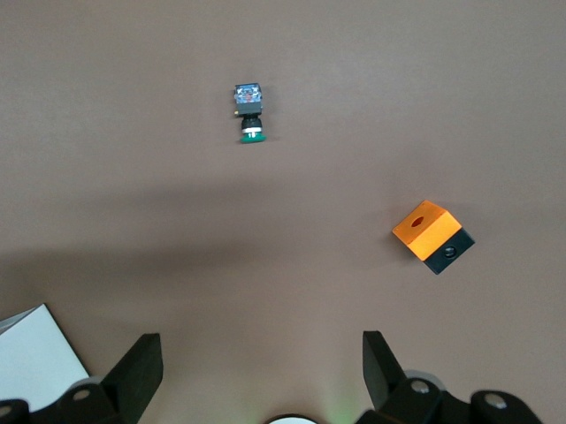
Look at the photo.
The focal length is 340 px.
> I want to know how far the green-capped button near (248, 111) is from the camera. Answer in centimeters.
47.5 centimeters
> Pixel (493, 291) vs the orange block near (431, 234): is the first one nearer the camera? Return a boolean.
False
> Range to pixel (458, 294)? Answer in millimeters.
572 millimeters
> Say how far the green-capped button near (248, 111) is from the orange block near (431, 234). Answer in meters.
0.302 meters
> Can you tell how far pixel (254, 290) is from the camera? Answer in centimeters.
57.2 centimeters
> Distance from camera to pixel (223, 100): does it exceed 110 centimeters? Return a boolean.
False
